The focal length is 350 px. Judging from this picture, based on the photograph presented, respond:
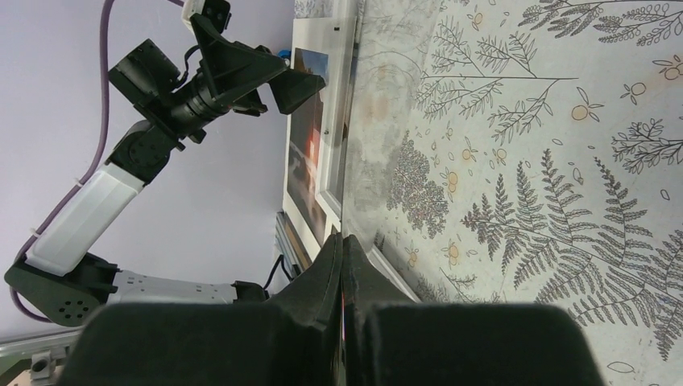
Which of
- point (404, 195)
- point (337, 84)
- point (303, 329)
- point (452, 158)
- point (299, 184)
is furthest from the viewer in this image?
point (299, 184)

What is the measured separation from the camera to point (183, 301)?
0.561 meters

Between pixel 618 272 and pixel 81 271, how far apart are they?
60.5 cm

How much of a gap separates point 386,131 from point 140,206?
673 millimetres

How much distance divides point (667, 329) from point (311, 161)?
1.718ft

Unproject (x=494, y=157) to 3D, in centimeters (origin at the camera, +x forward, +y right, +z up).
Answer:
(24.1, 10.4, 2.8)

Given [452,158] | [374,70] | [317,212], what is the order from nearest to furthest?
[452,158], [374,70], [317,212]

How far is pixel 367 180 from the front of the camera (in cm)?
42.3

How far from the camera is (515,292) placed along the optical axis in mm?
230

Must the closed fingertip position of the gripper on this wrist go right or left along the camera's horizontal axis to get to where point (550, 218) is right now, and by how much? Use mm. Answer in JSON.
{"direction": "right", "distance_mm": 122}

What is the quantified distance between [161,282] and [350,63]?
45.7cm

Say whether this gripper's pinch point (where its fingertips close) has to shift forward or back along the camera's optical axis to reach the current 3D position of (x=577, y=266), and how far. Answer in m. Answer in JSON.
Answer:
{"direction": "forward", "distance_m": 0.041}

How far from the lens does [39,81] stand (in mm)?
635

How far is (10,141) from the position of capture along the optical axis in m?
0.663

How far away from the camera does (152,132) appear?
440 millimetres

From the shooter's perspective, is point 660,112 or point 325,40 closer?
point 660,112

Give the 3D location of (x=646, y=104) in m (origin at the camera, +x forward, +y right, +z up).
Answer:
(0.157, 0.138, 0.042)

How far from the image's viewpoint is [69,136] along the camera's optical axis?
69.0cm

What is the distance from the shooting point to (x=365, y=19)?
40.7 centimetres

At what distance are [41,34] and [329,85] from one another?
0.554 meters

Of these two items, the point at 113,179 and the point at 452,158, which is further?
the point at 113,179

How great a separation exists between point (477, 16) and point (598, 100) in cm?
11.3

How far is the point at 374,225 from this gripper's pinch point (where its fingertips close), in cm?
26.6

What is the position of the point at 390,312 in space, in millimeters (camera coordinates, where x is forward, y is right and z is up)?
(32, 4, -11)

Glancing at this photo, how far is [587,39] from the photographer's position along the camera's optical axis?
0.179 meters

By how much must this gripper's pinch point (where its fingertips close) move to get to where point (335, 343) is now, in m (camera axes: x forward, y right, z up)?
(-0.082, -0.001, -0.010)

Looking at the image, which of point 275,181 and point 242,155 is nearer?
point 242,155
